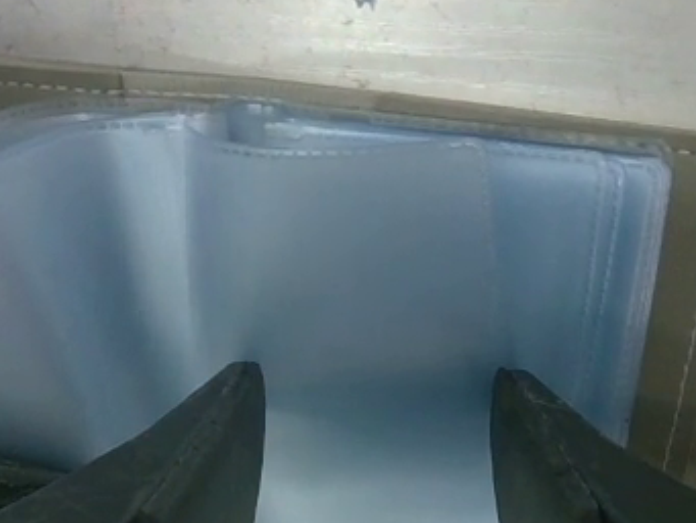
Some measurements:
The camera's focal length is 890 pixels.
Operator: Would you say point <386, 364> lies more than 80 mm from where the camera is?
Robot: yes
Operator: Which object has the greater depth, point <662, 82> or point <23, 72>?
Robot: point <23, 72>
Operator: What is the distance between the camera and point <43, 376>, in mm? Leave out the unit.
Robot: 158
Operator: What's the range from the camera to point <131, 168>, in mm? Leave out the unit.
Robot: 153
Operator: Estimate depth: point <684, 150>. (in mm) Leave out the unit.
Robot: 132
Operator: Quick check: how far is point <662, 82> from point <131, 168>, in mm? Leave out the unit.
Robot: 87
